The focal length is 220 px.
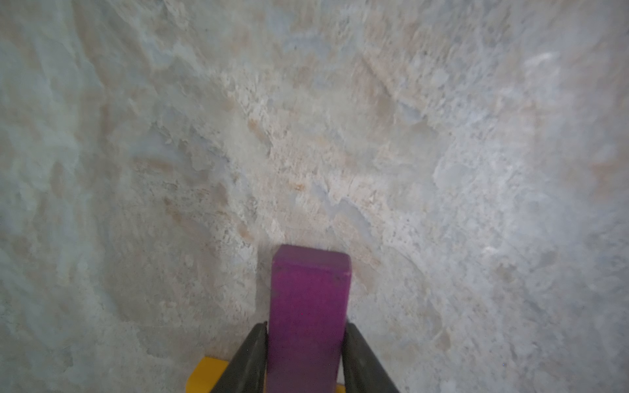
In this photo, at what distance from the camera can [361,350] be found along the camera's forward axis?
7.4cm

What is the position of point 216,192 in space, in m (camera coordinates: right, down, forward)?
(-0.037, -0.005, 0.091)

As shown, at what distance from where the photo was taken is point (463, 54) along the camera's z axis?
2.78 inches

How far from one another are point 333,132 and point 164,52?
0.070m

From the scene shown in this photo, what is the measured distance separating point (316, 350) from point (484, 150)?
0.090 metres

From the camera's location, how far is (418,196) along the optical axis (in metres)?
0.081

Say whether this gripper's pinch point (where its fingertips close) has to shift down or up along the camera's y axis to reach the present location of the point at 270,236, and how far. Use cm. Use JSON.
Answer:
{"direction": "up", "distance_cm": 3.9}

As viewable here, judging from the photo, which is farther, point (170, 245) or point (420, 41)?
point (170, 245)

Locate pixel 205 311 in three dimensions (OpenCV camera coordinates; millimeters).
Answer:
(-47, 46, 104)

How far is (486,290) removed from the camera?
84mm

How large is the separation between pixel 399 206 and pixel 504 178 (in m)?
0.035

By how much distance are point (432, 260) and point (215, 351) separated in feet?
0.349

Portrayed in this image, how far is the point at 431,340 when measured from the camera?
9.1 centimetres

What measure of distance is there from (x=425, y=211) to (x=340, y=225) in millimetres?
32

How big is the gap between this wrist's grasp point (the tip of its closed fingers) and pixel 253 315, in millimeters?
25

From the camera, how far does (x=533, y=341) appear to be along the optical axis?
85 millimetres

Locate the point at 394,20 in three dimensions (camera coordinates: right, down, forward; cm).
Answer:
(2.9, -5.7, 7.1)

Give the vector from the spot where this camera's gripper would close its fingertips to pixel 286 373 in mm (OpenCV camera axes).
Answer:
(-8, 11, -8)

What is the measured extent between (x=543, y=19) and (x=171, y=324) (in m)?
0.179

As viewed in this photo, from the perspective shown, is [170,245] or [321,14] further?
[170,245]

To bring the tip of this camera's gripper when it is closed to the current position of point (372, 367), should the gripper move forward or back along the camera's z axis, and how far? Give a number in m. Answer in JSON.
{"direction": "back", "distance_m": 0.029}

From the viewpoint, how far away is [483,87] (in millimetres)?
72

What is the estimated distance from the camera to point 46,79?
3.64 inches

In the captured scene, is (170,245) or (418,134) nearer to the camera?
(418,134)

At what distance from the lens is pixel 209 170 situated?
9.0 centimetres
